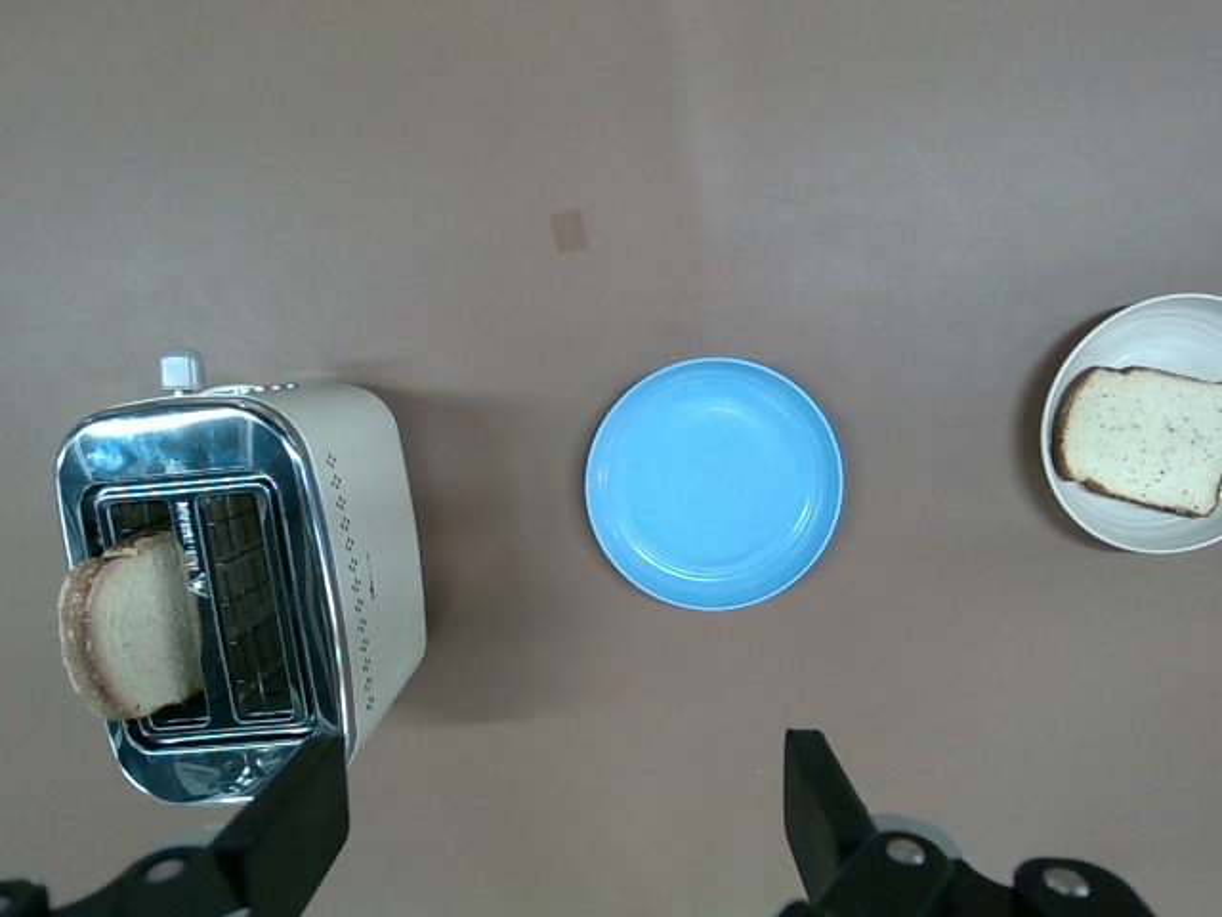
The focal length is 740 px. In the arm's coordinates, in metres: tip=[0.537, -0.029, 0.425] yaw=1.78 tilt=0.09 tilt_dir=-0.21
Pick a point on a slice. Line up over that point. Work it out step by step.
Slice: pixel (128, 619)
Where the gripper would land: (623, 454)
Gap right in the picture ≈ -0.269 m
Gap up in the picture ≈ -0.056 m
Picture right, in the arm's axes = (cos(yaw), sin(yaw)) = (cos(1.78), sin(1.78)) = (-0.208, 0.978)
Picture up, in the arm's axes = (-sin(yaw), cos(yaw)) = (-0.978, -0.208)
Move = gap right × picture right + gap up × picture up = -0.269 × (-0.208, 0.978) + (-0.056) × (-0.978, -0.208) = (0.111, -0.251) m
Goal = tip + move = (0.537, -0.029) + (0.111, -0.251) = (0.648, -0.280) m
Distance to move = √(0.111² + (-0.251)²) = 0.274 m
Already lined up (within 0.02 m)? 0.274 ≥ 0.02, so no
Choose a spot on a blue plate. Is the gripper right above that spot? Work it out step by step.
Blue plate: pixel (715, 472)
Where the gripper would land: (623, 454)
Gap right in the picture ≈ 0.072 m
Gap up in the picture ≈ -0.016 m
Picture right, in the arm's axes = (cos(yaw), sin(yaw)) = (cos(1.78), sin(1.78)) = (-0.208, 0.978)
Picture up, in the arm's axes = (-sin(yaw), cos(yaw)) = (-0.978, -0.208)
Move = gap right × picture right + gap up × picture up = 0.072 × (-0.208, 0.978) + (-0.016) × (-0.978, -0.208) = (0.001, 0.074) m
Goal = tip + move = (0.537, -0.029) + (0.001, 0.074) = (0.538, 0.045) m
Distance to move = √(0.001² + 0.074²) = 0.074 m
Lined up (within 0.02 m)? 0.074 ≥ 0.02, so no
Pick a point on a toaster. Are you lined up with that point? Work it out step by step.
Toaster: pixel (277, 486)
Where the gripper would land: (623, 454)
Gap right in the picture ≈ -0.190 m
Gap up in the picture ≈ 0.012 m (measured parallel to the ground, though from here the point appears below the landing spot)
Picture right, in the arm's axes = (cos(yaw), sin(yaw)) = (cos(1.78), sin(1.78)) = (-0.208, 0.978)
Picture up, in the arm's axes = (-sin(yaw), cos(yaw)) = (-0.978, -0.208)
Move = gap right × picture right + gap up × picture up = -0.190 × (-0.208, 0.978) + 0.012 × (-0.978, -0.208) = (0.028, -0.188) m
Goal = tip + move = (0.537, -0.029) + (0.028, -0.188) = (0.565, -0.217) m
Distance to move = √(0.028² + (-0.188)²) = 0.190 m
Lined up (within 0.02 m)? 0.190 ≥ 0.02, so no
